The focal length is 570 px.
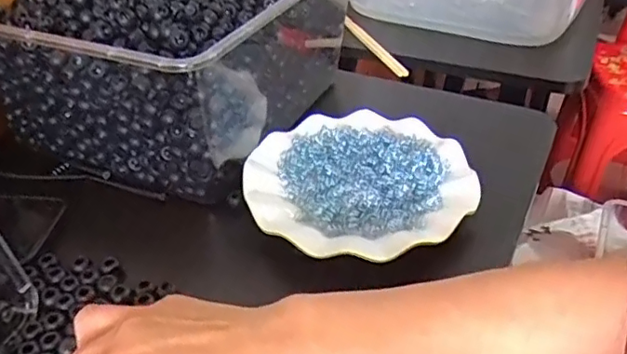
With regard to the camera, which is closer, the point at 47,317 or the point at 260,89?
the point at 47,317

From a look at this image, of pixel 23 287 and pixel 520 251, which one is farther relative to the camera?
pixel 520 251

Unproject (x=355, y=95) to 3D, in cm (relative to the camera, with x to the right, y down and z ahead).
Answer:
(4.9, -9.4, 66.2)

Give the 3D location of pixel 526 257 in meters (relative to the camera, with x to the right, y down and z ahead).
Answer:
(0.403, 0.152, 1.078)

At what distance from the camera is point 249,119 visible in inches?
19.56

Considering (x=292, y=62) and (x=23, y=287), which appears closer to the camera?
(x=23, y=287)

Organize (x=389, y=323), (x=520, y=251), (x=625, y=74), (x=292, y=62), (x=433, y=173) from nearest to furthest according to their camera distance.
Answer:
(x=389, y=323)
(x=433, y=173)
(x=292, y=62)
(x=520, y=251)
(x=625, y=74)

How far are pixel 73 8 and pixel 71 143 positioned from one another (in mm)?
119

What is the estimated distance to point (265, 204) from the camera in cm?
45.2

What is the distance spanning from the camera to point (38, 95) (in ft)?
1.600

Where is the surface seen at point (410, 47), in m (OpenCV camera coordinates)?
(0.133, -0.177, 0.780)

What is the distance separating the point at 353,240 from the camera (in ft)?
1.394

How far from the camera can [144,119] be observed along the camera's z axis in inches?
17.45

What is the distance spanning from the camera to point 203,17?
0.476 m

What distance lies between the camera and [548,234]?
1059 millimetres

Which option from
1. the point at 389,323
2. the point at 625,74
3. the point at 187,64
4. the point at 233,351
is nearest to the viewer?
the point at 233,351

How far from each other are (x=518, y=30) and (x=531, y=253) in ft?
1.739

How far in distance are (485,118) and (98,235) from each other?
17.11 inches

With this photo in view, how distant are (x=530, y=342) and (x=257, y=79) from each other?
292 millimetres

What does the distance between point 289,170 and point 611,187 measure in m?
1.465

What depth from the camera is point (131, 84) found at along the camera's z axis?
1.390ft

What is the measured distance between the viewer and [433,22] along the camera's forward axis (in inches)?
28.91

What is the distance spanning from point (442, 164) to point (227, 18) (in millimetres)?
227
